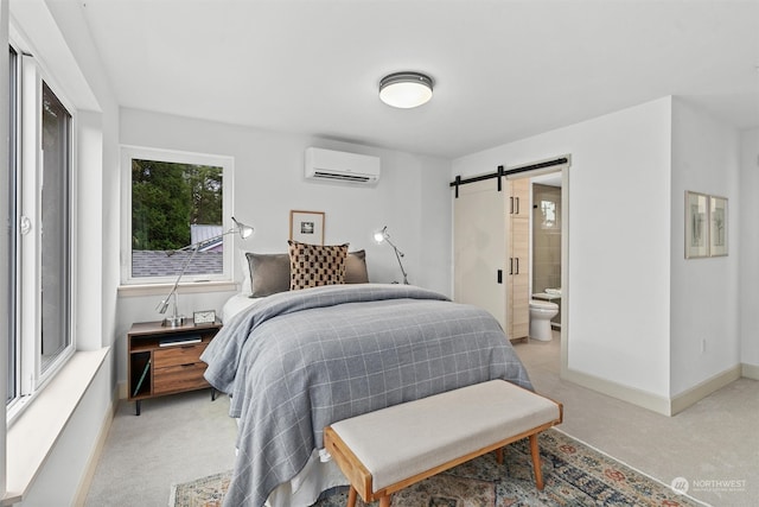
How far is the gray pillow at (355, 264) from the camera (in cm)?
341.4
